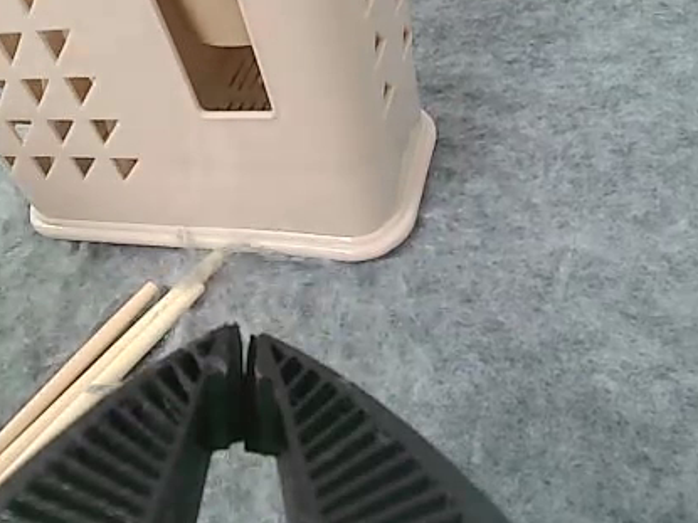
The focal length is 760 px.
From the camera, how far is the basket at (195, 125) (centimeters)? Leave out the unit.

20.9

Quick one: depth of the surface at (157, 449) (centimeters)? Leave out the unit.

9.8

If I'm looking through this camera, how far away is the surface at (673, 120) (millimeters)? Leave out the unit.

251

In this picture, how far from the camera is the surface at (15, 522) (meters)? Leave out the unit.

0.084

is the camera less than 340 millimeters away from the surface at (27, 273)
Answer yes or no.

Yes.

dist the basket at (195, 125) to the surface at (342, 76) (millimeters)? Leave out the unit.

47

